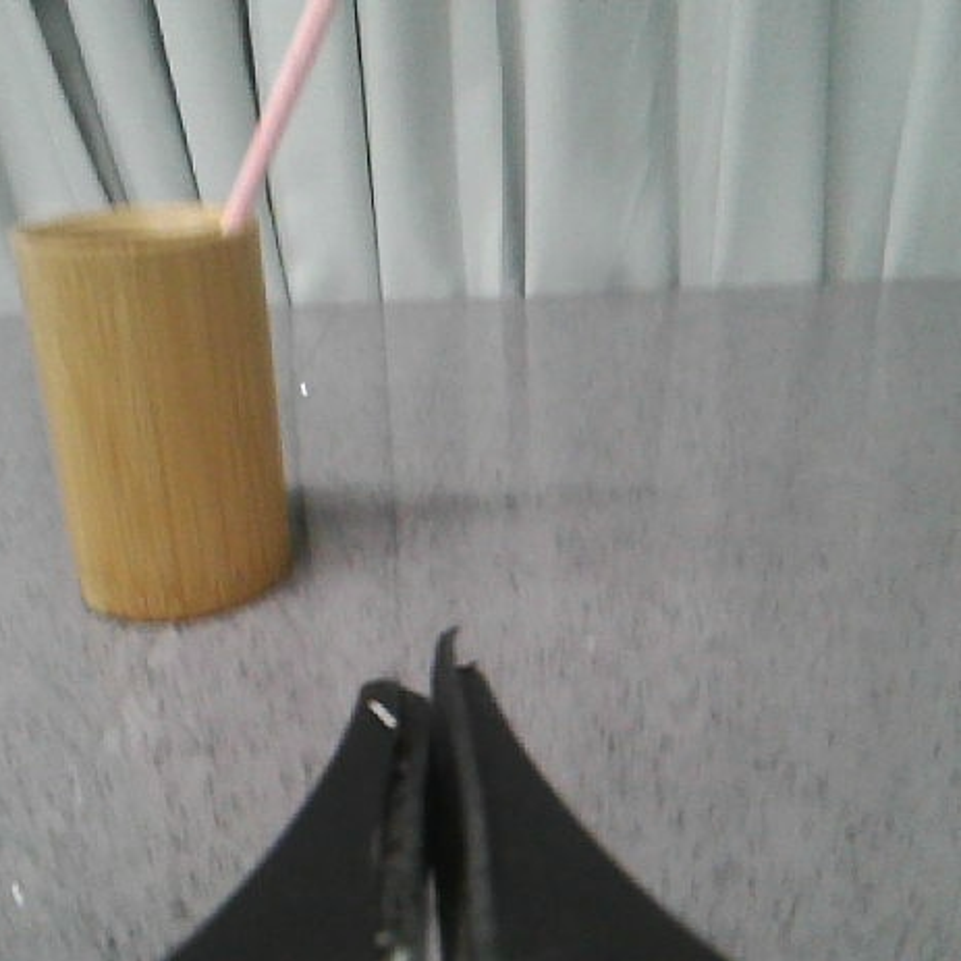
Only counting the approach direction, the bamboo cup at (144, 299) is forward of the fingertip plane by 21.9 centimetres.
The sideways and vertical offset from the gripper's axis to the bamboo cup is 8.6 centimetres to the left and 1.0 centimetres up.
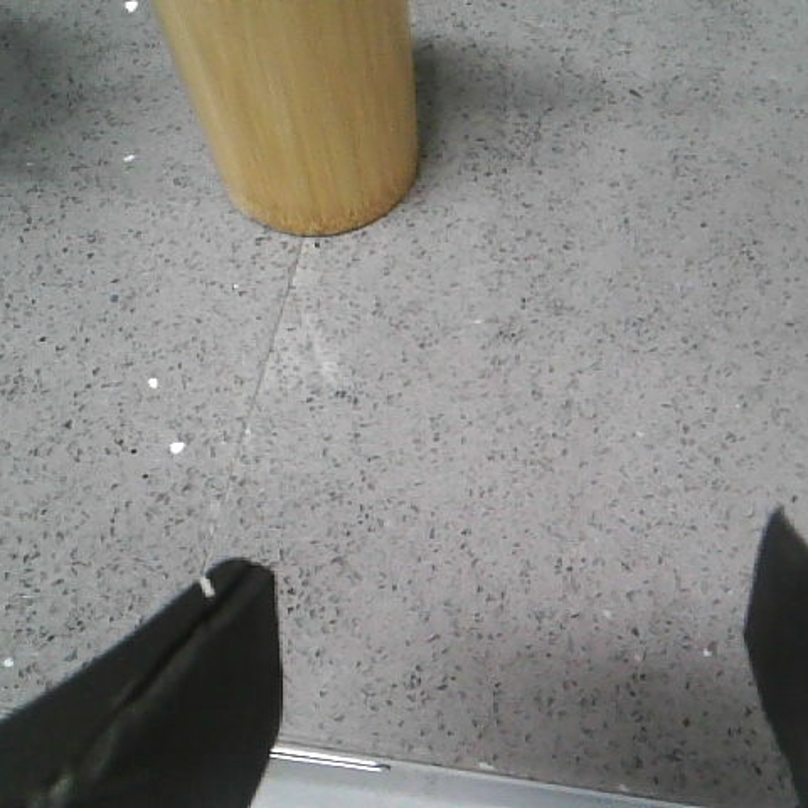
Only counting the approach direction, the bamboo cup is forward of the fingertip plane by 17.8 centimetres.
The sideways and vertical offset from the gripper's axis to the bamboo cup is 6.4 centimetres to the left and 6.6 centimetres up.
